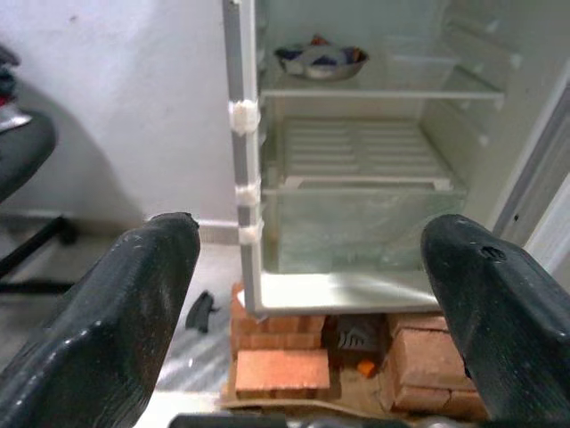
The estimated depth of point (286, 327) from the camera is 0.824 m.
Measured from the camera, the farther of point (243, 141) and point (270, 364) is point (270, 364).
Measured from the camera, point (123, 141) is 1.016 m away.
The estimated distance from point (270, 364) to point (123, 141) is 0.722 m.
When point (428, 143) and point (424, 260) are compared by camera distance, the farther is point (428, 143).
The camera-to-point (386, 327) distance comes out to 0.891 m.
